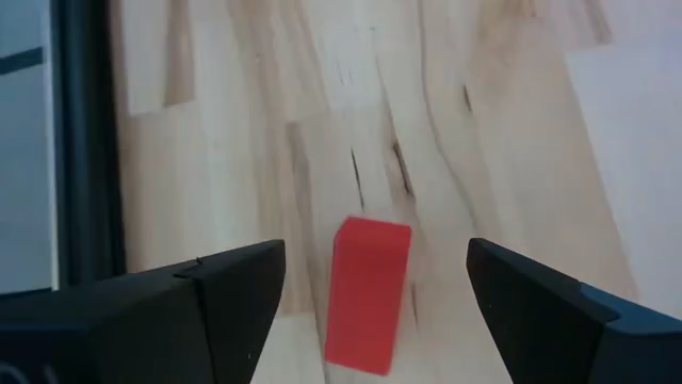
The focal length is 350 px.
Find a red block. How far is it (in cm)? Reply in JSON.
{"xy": [368, 293], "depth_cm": 13.7}
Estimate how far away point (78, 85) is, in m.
0.18
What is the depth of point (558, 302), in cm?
6.6
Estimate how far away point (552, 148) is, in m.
0.14
